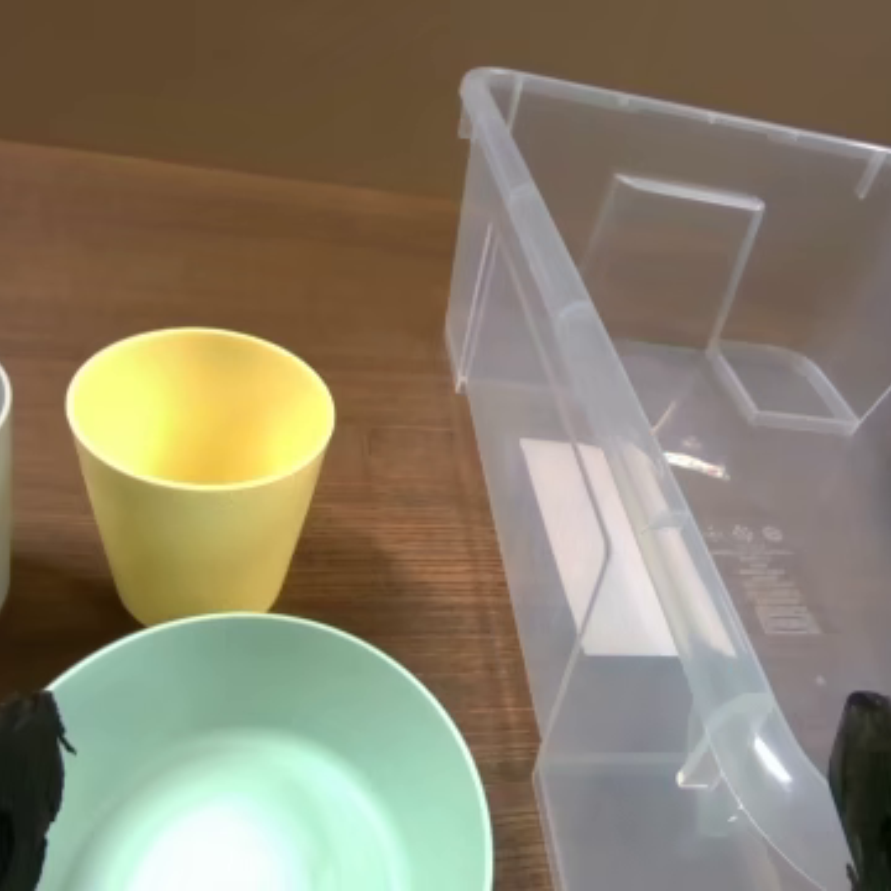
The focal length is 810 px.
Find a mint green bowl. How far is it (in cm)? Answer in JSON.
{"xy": [271, 770], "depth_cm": 24.2}
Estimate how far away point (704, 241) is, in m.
0.453
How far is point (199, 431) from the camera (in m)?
0.282
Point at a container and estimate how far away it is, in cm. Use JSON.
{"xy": [756, 320], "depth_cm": 49.5}
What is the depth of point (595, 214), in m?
0.438
